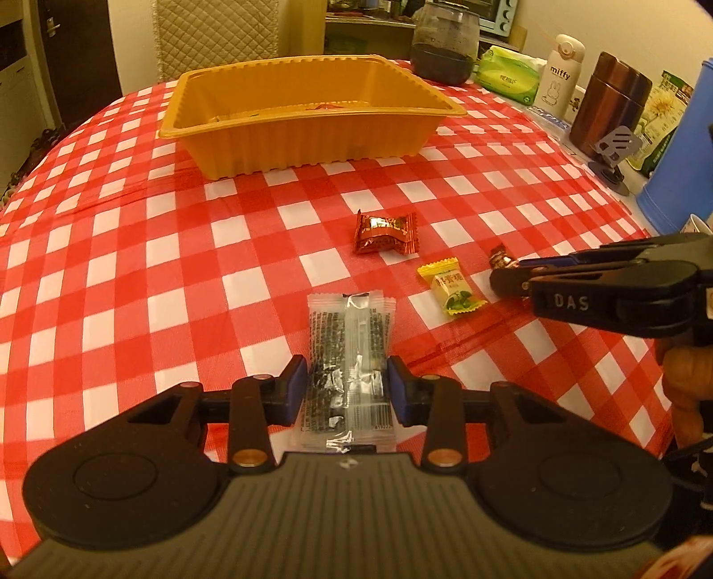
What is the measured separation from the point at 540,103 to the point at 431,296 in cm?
54.1

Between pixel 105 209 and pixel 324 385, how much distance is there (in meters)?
0.260

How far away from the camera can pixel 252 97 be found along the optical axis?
367 mm

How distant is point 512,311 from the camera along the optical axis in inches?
8.39

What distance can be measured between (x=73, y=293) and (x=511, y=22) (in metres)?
1.652

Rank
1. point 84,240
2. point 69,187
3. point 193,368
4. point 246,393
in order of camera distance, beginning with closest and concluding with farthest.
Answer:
point 246,393, point 193,368, point 84,240, point 69,187

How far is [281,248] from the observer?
23.2cm

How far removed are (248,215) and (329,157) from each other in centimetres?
9.8

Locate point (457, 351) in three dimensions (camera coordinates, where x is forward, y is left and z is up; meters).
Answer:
(0.192, -0.067, -0.043)

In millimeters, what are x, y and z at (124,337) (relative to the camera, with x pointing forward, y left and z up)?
(175, 142, -36)

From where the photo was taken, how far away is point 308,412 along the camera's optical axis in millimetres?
143

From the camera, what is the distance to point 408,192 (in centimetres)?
28.7

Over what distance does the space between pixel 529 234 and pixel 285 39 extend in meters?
1.320

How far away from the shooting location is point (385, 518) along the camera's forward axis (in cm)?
4.4

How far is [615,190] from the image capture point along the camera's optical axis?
1.233 ft

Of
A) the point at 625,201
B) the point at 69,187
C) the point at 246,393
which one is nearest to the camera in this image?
the point at 246,393

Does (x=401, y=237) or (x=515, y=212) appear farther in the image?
(x=515, y=212)

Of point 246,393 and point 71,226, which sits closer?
point 246,393

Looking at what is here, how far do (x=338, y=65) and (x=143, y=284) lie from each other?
1.185 ft

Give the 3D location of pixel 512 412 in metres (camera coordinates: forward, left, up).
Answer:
(0.073, -0.042, -0.034)

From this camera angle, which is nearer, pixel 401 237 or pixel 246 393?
pixel 246 393

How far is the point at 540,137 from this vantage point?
41.7cm

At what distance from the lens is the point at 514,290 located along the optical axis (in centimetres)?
19.4
